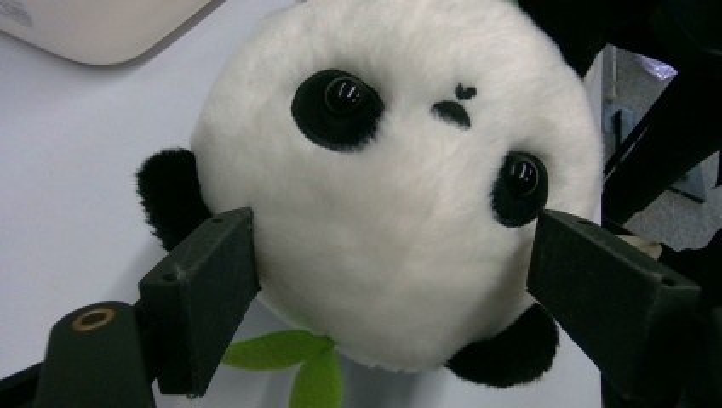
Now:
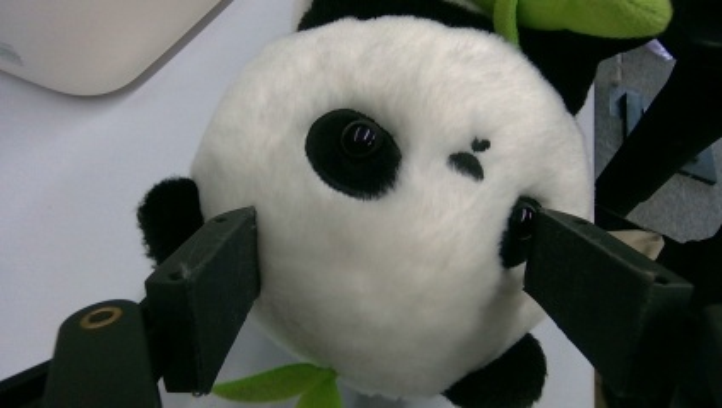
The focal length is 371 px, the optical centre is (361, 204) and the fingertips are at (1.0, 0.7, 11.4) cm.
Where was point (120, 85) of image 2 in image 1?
[130, 57]
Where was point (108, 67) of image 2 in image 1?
[118, 36]
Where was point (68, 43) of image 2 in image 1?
[82, 6]
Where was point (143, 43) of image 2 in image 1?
[157, 15]
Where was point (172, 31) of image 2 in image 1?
[186, 7]
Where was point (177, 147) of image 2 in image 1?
[180, 120]
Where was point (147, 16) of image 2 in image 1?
out of view
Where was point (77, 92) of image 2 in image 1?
[85, 60]
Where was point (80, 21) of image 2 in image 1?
out of view
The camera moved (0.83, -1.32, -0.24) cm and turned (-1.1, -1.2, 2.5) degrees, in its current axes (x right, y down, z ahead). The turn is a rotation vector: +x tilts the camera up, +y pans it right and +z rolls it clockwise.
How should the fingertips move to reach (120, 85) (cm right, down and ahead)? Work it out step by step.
Same point in image 1: (130, 57)
Lens distortion: small
Without the rotation = (130, 57) rotated by (1.1, 1.2, -2.5) degrees = (133, 61)
Shift in y = 61 − 85 = -24 px
Pixels from centre = 61 − 204 = -143 px
Depth = (focal length × move down − pixels from centre × move ahead) ÷ shift = (371 × (-1.32) − (-143) × (-0.24)) ÷ (-24) = (-489.72 − 34.32) ÷ (-24) = -524.04 ÷ (-24) = 21.8 cm
Right of the camera ≈ -14.3 cm
Down from the camera ≈ -7.1 cm
From the fingertips = (right, down, depth) − fingertips = (-14.3, -7.1, 21.8) − (1.0, 0.7, 11.4) = (-15.3, -7.8, 10.4) cm
Between the fingers? no
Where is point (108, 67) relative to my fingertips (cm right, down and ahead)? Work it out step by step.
Same point in image 1: (118, 36)
Lens distortion: small
Without the rotation = (118, 36) rotated by (1.1, 1.2, -2.5) degrees = (120, 40)
Shift in y = 40 − 67 = -27 px
Pixels from centre = 40 − 204 = -164 px
Depth = (focal length × move down − pixels from centre × move ahead) ÷ shift = (371 × (-1.32) − (-164) × (-0.24)) ÷ (-27) = (-489.72 − 39.36) ÷ (-27) = -529.08 ÷ (-27) = 19.6 cm
Right of the camera ≈ -13.5 cm
Down from the camera ≈ -7.4 cm
From the fingertips = (right, down, depth) − fingertips = (-13.5, -7.4, 19.6) − (1.0, 0.7, 11.4) = (-14.5, -8.1, 8.2) cm
Between the fingers? no
